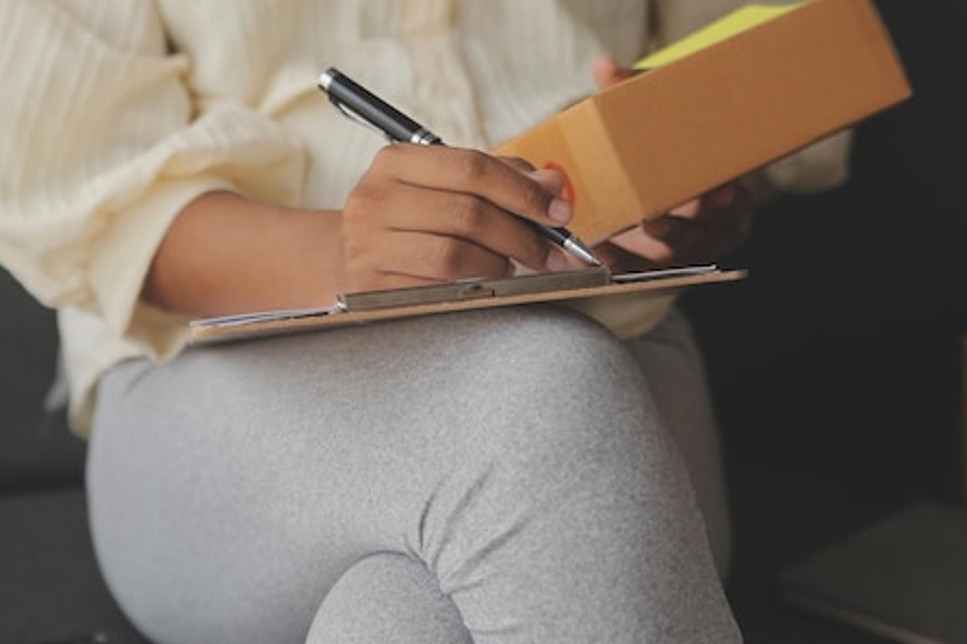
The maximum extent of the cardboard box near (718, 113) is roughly 0.18 m.
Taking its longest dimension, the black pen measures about 0.15 m.
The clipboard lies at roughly 1.12 m from the camera.
